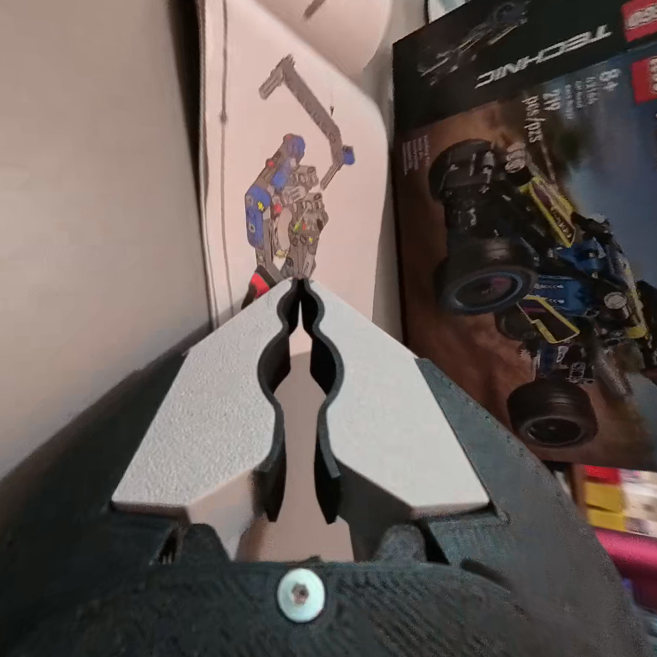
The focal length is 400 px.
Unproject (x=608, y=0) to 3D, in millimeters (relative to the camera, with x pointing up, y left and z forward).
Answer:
(156, -132, 194)

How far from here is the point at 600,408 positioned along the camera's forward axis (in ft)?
0.645

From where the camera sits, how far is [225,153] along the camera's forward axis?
0.402ft

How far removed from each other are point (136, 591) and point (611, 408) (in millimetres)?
212

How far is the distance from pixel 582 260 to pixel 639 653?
0.603ft

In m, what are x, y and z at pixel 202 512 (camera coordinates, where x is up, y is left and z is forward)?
(-0.030, 0.020, 0.063)

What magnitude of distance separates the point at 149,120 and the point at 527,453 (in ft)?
0.397

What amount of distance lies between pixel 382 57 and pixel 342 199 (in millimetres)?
142

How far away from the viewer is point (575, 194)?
0.656 feet

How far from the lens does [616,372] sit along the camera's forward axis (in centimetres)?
19.4

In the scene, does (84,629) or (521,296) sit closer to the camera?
(84,629)

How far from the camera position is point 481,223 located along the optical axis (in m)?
0.222

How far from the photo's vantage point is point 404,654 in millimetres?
47

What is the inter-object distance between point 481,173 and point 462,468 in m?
0.195

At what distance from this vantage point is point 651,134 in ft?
0.608

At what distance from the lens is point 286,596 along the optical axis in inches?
2.03

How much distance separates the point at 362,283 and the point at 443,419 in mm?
123

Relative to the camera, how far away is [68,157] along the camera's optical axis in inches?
3.40

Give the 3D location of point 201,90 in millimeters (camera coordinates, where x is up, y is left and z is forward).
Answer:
(71, 38, 114)
